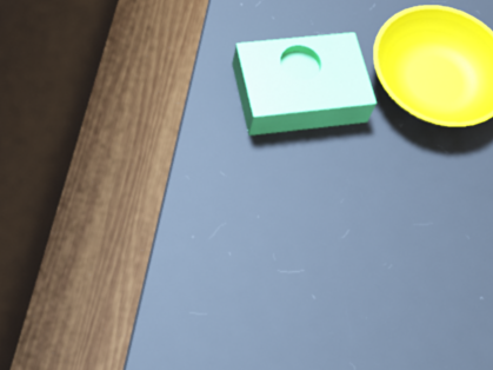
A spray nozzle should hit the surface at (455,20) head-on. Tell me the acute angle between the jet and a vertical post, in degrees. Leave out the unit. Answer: 59
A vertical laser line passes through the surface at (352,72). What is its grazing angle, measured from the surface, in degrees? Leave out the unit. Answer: 90
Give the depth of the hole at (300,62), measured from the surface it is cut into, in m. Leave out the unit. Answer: 0.01
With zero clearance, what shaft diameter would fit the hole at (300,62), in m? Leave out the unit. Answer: 0.03
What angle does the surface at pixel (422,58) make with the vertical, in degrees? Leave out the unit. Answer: 90
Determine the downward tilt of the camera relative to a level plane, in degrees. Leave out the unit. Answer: 62
